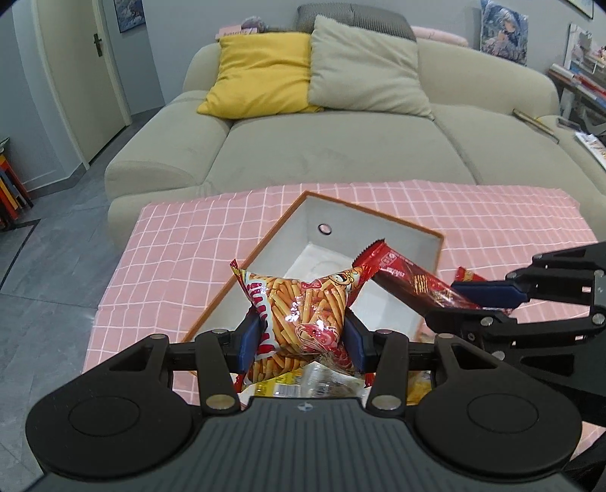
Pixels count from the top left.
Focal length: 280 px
- What is the depth value of the surface at x=141, y=318? (Unit: inches) Just the number.
= 15.5
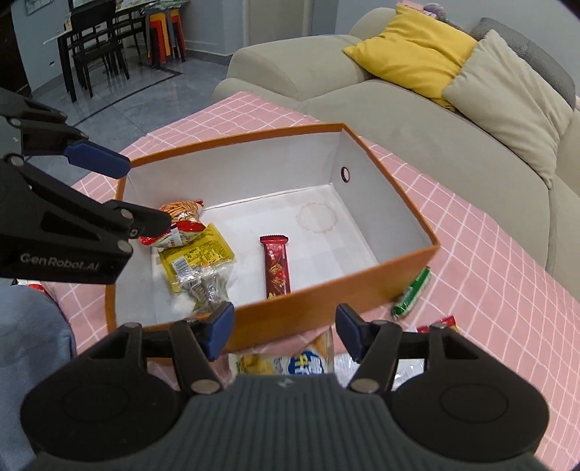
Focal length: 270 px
- What is the depth value of the surface at x=90, y=134? (Unit: inches) Just the number.
= 49.6
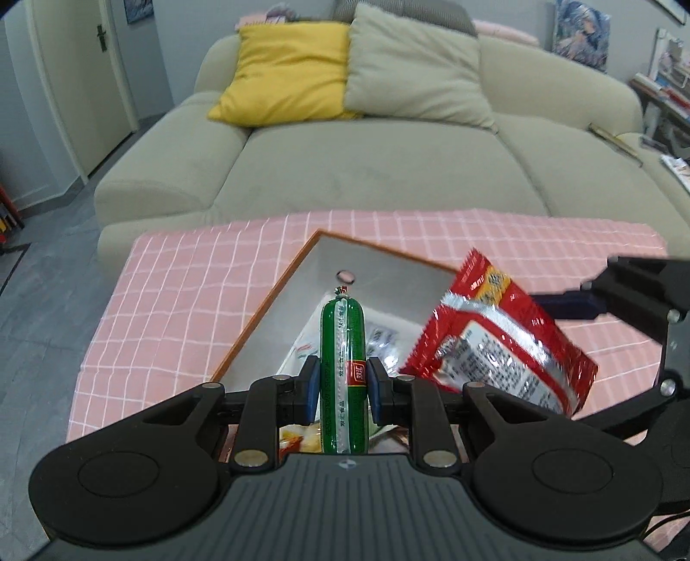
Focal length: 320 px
- What is the depth value of the surface at x=340, y=376? (Unit: inches) Just the number.
= 5.4
